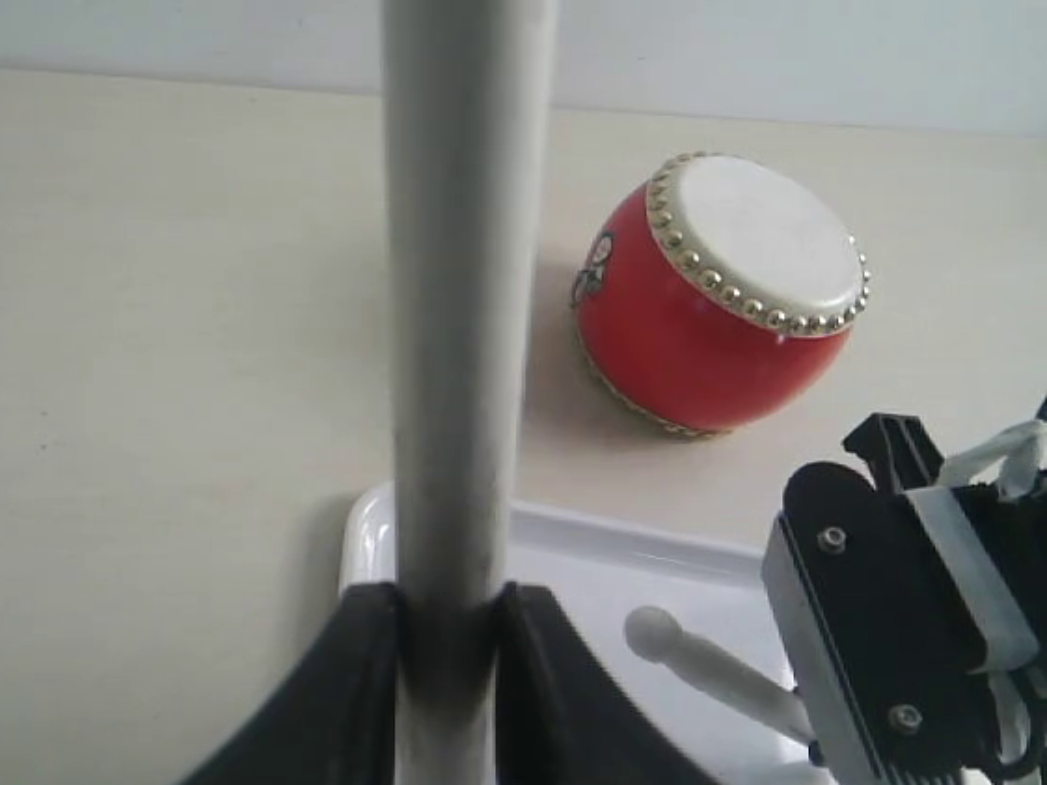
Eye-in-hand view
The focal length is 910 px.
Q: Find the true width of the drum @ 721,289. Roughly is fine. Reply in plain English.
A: Roughly 15 cm.
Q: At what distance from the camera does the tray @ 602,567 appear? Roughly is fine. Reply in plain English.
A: It's 44 cm away.
